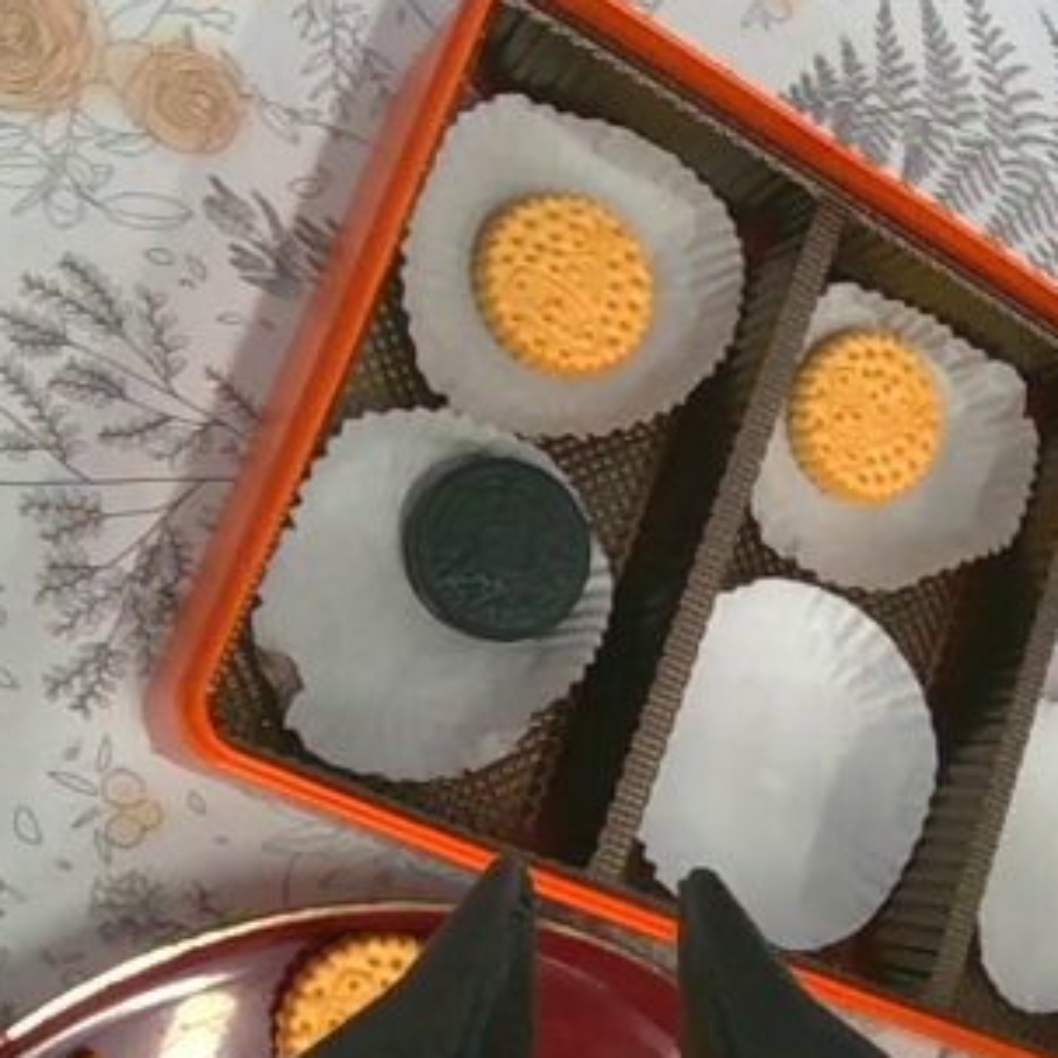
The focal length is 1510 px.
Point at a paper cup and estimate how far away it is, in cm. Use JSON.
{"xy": [794, 780], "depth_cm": 42.1}
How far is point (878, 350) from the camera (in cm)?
42.9
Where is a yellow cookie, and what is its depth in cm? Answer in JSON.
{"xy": [556, 263], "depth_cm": 38.8}
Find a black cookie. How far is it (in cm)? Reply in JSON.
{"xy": [497, 542], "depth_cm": 37.4}
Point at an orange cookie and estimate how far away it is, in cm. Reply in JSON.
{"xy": [343, 961], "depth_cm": 36.0}
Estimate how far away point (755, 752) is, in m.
0.41
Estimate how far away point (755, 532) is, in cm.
42.2
